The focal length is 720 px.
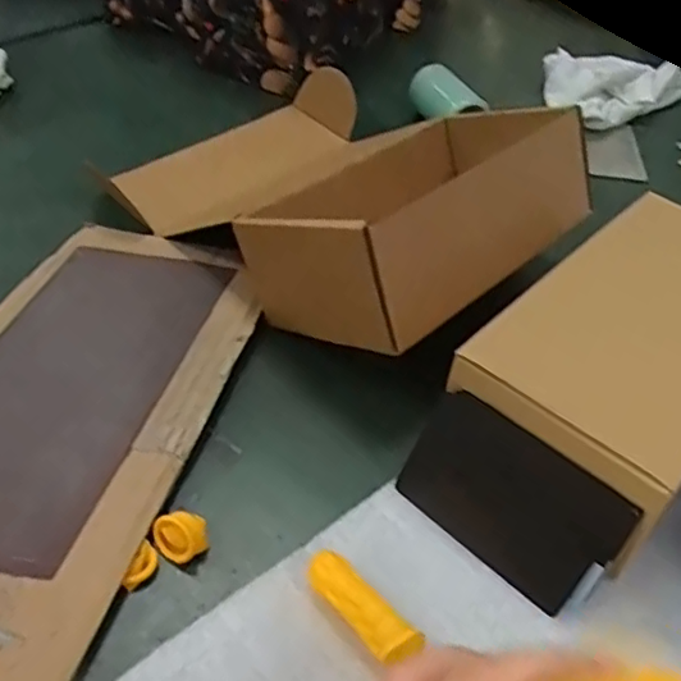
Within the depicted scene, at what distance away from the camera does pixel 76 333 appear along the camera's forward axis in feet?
1.216

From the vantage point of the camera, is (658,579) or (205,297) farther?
(205,297)

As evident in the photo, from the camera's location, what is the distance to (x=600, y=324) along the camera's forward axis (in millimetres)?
328

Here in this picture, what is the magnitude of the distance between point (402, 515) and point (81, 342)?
0.183 m

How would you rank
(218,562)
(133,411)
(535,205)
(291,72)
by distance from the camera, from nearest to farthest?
1. (218,562)
2. (133,411)
3. (535,205)
4. (291,72)

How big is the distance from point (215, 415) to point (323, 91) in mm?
286

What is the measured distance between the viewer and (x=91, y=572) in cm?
28.1

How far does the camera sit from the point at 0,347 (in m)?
0.364

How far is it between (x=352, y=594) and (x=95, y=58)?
0.500 m

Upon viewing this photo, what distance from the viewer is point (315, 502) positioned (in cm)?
31.8

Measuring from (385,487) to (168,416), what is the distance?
10.6cm

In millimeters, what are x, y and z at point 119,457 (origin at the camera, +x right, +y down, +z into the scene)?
(-99, 52, 321)

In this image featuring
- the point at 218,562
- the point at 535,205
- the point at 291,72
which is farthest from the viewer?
the point at 291,72

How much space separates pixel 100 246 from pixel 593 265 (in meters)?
0.272

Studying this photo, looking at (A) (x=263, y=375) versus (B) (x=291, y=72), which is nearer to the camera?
(A) (x=263, y=375)

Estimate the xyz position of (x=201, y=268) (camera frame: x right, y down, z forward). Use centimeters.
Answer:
(-8.0, -4.2, 41.3)

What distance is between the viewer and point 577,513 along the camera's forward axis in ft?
0.932

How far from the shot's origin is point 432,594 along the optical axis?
29.2 cm

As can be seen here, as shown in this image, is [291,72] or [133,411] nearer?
[133,411]

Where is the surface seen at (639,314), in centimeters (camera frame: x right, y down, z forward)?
(13.8, -1.2, 33.2)

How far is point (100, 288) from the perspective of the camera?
39.8cm

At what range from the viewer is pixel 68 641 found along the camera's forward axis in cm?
26.3

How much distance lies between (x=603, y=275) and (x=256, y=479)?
0.189 metres
